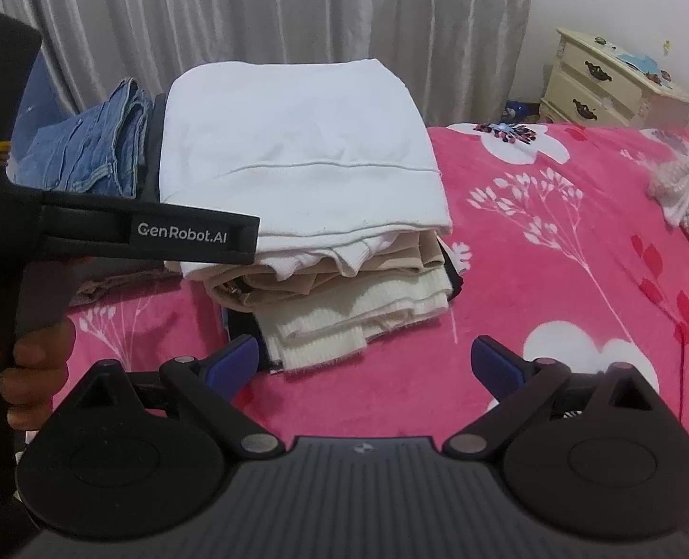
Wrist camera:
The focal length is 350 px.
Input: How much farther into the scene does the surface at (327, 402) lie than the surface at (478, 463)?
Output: Just about 234 mm.
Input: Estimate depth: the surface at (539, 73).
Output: 1225 mm from the camera.
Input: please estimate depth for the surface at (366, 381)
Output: Around 295 mm.
